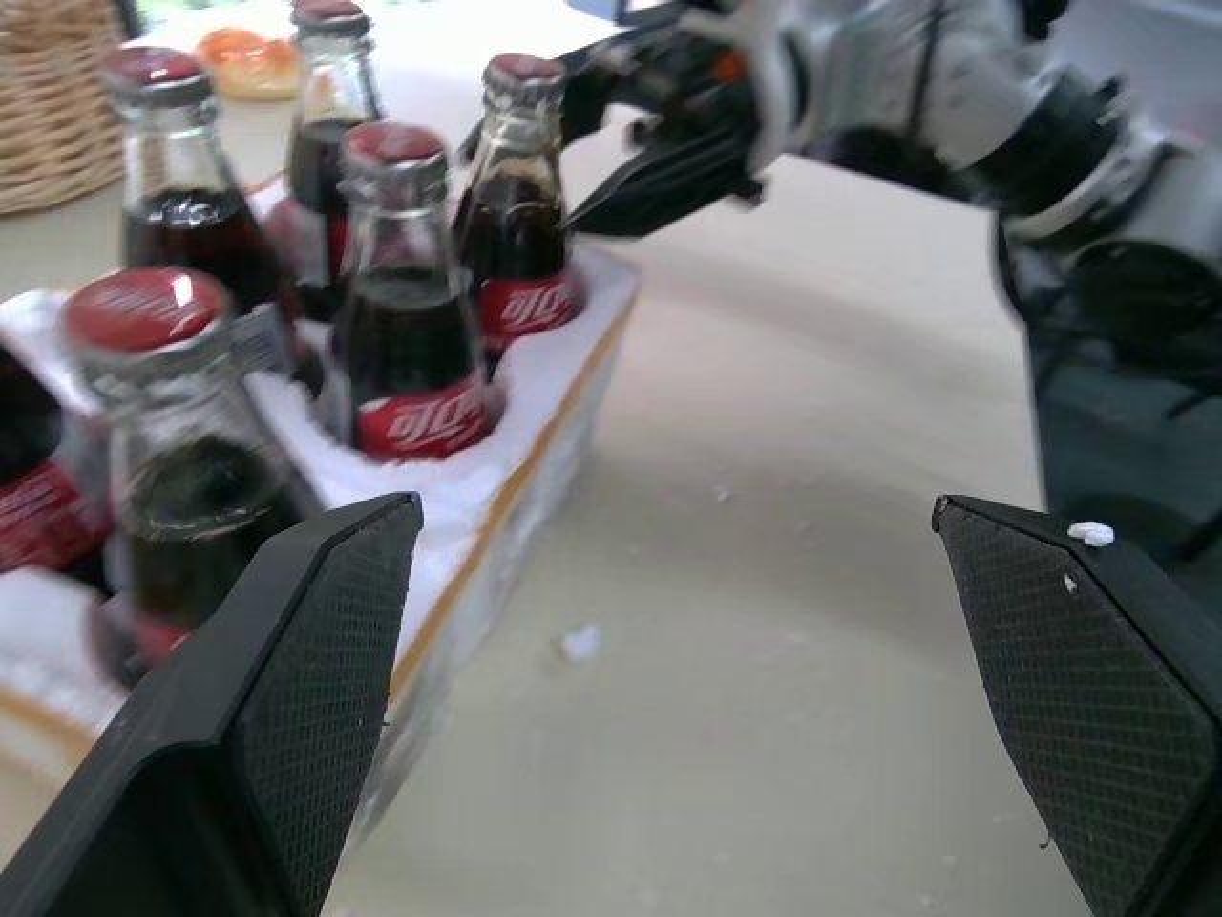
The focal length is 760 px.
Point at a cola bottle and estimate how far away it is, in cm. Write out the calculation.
Pixel: (409, 371)
Edge pixels: (395, 123), (414, 457)
Size in the image = √((414 − 395)² + (457 − 123)²) = 335 px
Physical size ≈ 9.8 cm
Depth = focal length × physical size / size in the image = 760 × 9.8 / 335 = 22.2 cm
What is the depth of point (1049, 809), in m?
0.077
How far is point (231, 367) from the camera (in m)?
0.140
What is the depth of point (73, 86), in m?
0.425
